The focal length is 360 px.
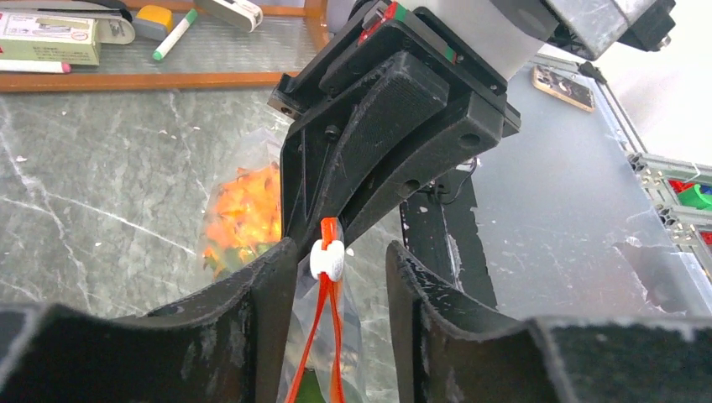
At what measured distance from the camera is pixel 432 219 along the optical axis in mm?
503

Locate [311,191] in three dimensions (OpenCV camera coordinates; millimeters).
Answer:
(-20, -6, 169)

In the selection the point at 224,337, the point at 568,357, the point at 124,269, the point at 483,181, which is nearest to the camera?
the point at 568,357

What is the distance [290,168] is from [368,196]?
5.5 centimetres

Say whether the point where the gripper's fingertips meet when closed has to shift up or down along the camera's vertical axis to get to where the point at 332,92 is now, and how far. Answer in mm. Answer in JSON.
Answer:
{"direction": "up", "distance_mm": 63}

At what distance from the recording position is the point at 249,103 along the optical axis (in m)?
0.528

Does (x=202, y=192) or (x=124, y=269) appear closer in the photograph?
(x=124, y=269)

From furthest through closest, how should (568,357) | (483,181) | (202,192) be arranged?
(483,181)
(202,192)
(568,357)

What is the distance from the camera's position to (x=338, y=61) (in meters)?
0.139

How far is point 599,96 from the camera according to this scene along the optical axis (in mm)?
804

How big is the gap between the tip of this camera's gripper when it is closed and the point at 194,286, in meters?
0.291

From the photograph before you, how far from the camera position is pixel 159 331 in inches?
1.69

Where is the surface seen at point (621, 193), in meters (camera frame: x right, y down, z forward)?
(0.482, -0.019, 0.649)

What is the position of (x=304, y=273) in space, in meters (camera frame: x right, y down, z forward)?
(-0.023, 0.032, 0.166)

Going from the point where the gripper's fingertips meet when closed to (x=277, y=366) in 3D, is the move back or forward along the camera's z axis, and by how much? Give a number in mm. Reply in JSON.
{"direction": "back", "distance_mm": 46}

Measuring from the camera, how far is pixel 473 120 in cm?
12.6

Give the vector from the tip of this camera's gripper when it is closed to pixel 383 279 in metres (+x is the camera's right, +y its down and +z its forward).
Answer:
(0.040, 0.074, 0.292)

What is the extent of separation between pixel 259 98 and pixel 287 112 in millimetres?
384

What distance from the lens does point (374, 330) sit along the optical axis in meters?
0.406

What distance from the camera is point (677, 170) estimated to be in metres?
0.705

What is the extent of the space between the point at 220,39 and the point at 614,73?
94.6 cm

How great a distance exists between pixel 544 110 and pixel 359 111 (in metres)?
0.719

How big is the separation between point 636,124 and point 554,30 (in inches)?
33.92

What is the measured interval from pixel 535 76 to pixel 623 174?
260 millimetres

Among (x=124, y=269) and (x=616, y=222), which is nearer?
(x=124, y=269)

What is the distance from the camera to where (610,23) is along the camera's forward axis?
0.094 m

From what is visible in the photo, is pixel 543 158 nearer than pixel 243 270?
No
